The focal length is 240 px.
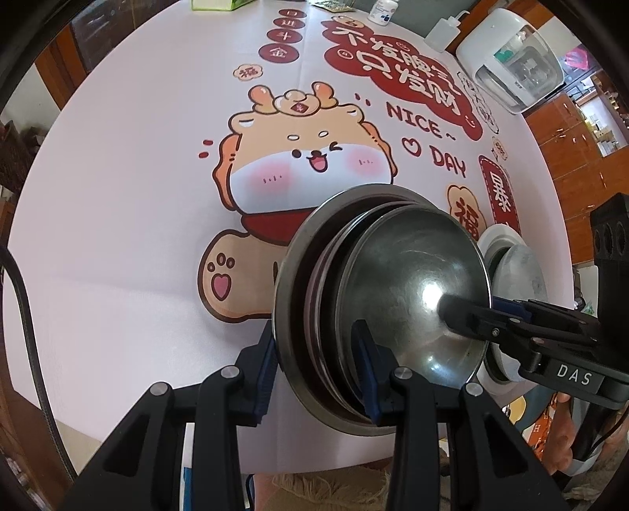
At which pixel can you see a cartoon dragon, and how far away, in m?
[303, 157], 0.204 m

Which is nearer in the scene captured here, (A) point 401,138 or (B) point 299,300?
(B) point 299,300

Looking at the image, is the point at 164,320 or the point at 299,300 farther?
the point at 164,320

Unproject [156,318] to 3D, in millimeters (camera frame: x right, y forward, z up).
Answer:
(-116, 150, -38)

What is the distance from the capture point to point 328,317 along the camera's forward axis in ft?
0.322

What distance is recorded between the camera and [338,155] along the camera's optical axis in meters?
0.215

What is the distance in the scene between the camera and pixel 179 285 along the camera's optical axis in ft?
0.522

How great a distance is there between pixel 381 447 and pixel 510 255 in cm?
24.5

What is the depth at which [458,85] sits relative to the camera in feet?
1.157

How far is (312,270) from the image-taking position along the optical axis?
107mm

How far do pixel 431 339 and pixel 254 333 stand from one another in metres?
0.121

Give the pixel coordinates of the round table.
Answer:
(118, 197)

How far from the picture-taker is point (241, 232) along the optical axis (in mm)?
178

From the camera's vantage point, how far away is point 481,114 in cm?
34.7

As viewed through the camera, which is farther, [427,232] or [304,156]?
[304,156]

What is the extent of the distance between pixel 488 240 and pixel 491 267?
0.036 metres

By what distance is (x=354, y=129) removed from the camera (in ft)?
0.748

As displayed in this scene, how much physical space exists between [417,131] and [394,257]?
23.4cm

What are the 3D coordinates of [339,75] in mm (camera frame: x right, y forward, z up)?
(34, 244, 252)
